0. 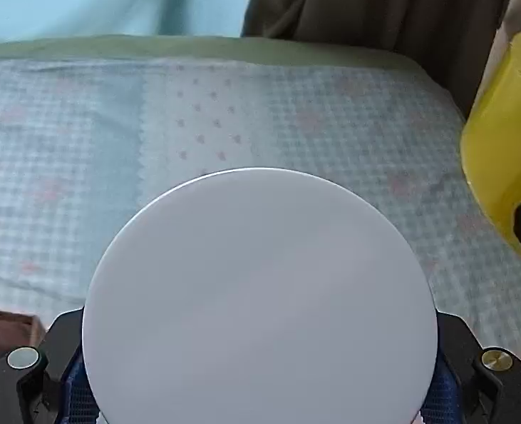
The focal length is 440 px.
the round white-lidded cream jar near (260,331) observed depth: 7 cm
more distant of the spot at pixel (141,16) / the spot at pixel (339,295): the spot at pixel (141,16)
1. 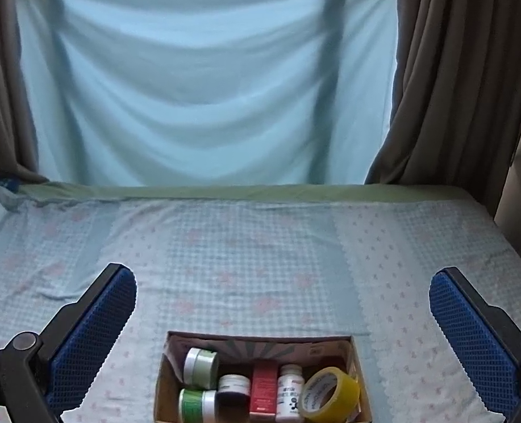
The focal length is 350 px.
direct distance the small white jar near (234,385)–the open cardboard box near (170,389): 11 cm
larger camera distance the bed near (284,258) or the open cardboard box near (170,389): the bed
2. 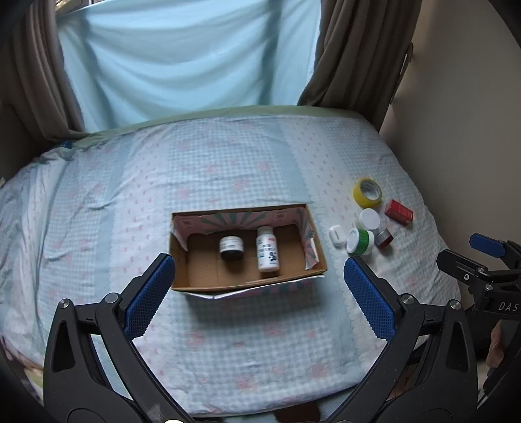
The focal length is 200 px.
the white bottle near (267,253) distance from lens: 44 cm
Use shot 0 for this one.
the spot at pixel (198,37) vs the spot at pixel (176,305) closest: the spot at pixel (176,305)
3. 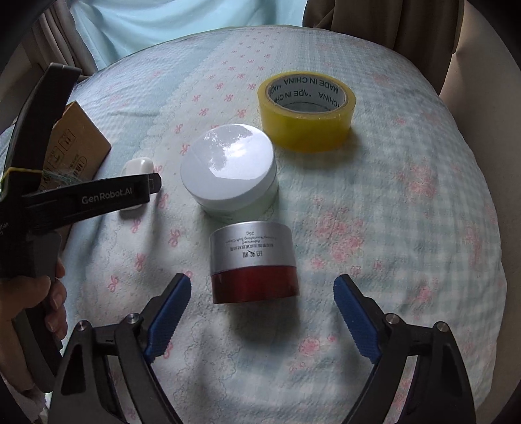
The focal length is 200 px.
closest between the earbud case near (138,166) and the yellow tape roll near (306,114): the yellow tape roll
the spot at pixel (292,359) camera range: 11 cm
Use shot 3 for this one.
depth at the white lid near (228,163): 13 cm
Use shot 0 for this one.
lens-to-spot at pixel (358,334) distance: 7 cm
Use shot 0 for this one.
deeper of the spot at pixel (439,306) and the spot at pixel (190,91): the spot at pixel (190,91)
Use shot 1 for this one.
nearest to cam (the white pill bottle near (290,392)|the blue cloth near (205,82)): the white pill bottle
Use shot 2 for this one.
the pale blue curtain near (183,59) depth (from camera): 72 cm
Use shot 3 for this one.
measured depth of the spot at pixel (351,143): 17 cm
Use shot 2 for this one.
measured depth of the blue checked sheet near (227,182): 59 cm
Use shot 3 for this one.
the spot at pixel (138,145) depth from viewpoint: 20 cm
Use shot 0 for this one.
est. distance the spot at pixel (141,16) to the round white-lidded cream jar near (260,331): 97 cm
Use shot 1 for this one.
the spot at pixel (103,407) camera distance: 51 cm
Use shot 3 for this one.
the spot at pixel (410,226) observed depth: 13 cm
